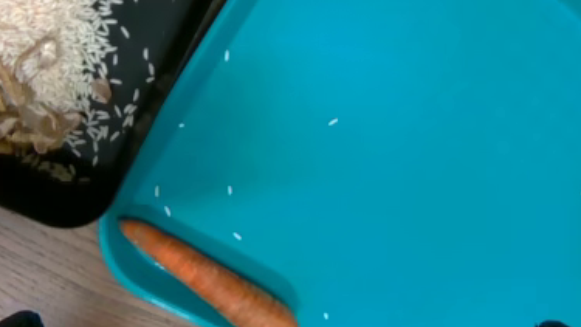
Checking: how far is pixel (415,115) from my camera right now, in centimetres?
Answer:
The depth is 30.7cm.
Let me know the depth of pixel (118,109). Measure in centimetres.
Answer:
It's about 27.5cm away.
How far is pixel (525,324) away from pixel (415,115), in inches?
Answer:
That's roughly 7.2in.
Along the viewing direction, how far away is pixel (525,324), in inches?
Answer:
Roughly 14.4in from the viewpoint.
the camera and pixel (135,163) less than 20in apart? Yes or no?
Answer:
yes
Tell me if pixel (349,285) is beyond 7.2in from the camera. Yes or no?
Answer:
yes
